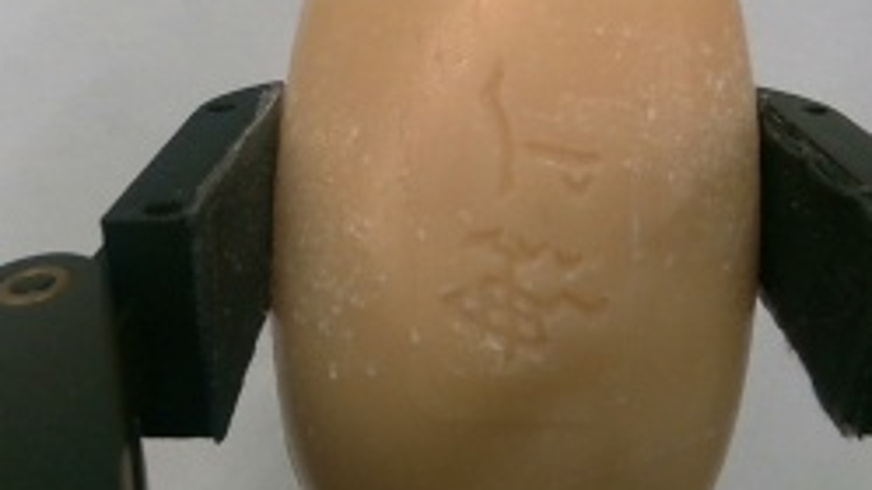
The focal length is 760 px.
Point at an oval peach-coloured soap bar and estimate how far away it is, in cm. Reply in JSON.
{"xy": [509, 302], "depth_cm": 7.8}
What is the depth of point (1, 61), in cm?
19.5
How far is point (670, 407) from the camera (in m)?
0.082
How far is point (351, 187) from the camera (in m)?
0.082
